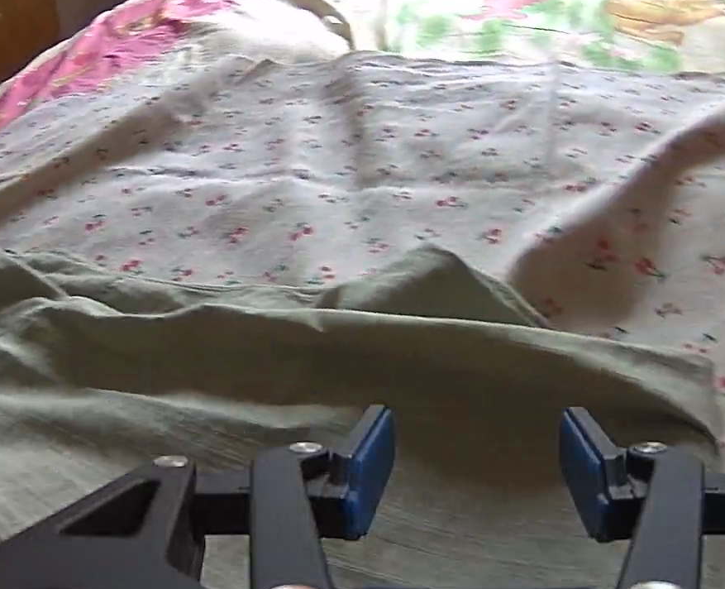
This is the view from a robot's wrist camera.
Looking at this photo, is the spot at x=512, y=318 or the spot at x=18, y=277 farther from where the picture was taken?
the spot at x=18, y=277
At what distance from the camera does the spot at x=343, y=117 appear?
18.9 inches
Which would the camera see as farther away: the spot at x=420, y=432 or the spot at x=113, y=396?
the spot at x=113, y=396
